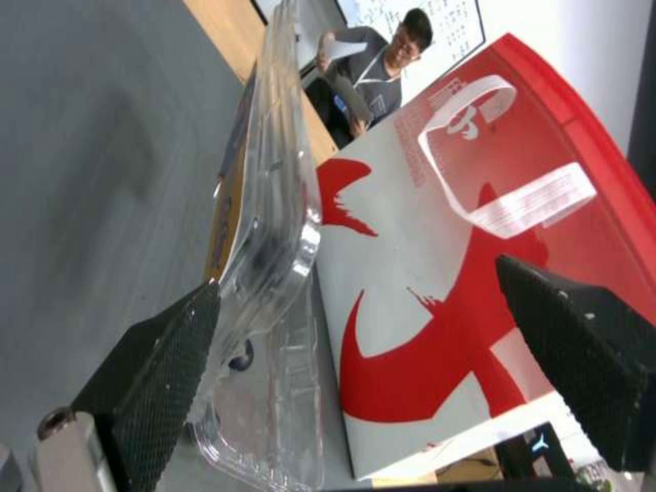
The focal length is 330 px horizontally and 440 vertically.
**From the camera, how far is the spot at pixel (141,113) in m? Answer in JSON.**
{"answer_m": 0.206}

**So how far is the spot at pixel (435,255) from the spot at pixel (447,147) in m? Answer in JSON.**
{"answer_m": 0.086}

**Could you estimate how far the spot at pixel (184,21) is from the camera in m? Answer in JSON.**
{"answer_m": 0.299}

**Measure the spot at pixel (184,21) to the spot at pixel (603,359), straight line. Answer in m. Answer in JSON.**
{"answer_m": 0.344}

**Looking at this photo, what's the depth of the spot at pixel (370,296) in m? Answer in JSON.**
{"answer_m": 0.341}

